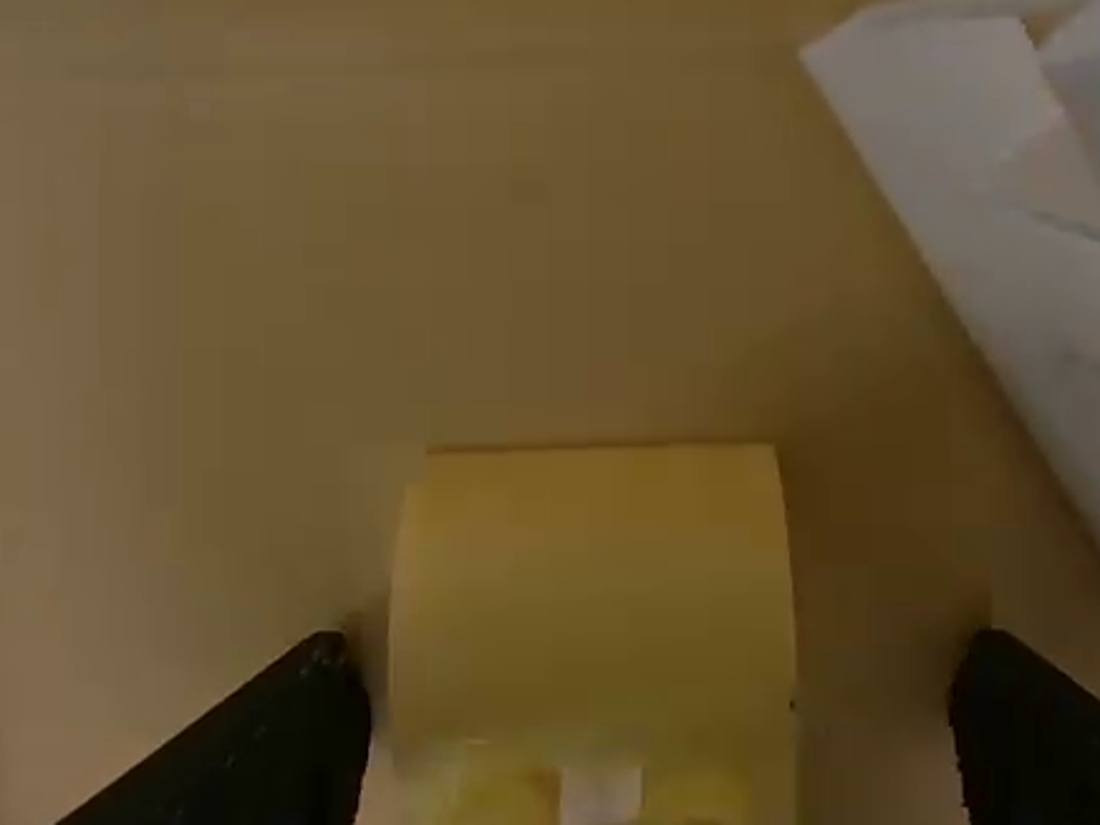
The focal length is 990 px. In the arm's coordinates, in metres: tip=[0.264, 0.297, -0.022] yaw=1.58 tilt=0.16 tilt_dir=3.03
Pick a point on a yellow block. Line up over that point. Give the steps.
Yellow block: pixel (591, 589)
Going straight down, the gripper lands at: (655, 690)
Offset right in the picture: about -0.005 m
Offset up in the picture: about 0.018 m
Picture right, in the arm's axes = (cos(yaw), sin(yaw)) = (cos(1.58), sin(1.58)) = (-0.009, 1.000)
Picture up, in the arm's axes = (-sin(yaw), cos(yaw)) = (-1.000, -0.009)
Move = offset right * picture right + offset up * picture up = -0.005 * (-0.009, 1.000) + 0.018 * (-1.000, -0.009) = (-0.018, -0.005) m
Goal = tip + move = (0.264, 0.297) + (-0.018, -0.005) = (0.246, 0.292) m
Length of the move = sqrt((-0.018)^2 + (-0.005)^2) = 0.019 m
Lined up before moving (within 0.02 m)? 0.019 < 0.02, so yes
